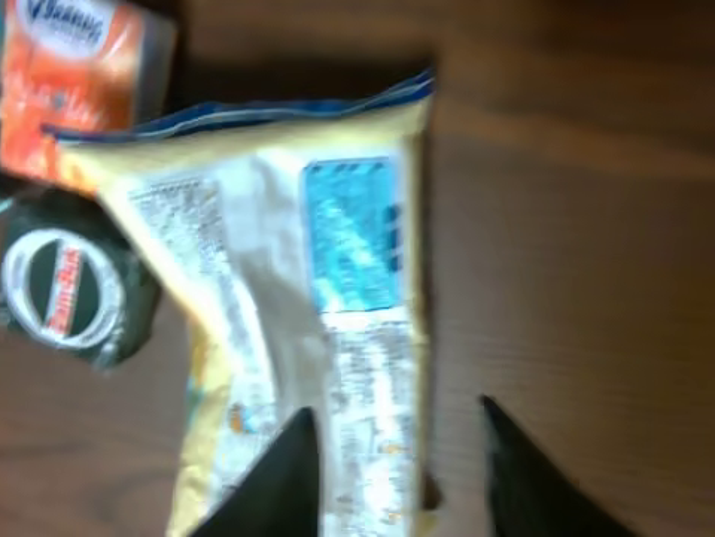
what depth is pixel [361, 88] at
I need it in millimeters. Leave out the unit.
196
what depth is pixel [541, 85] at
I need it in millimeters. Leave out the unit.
185
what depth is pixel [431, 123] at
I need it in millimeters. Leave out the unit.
196
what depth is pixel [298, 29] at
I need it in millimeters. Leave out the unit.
193
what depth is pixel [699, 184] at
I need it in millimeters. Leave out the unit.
186
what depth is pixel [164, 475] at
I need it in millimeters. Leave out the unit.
276
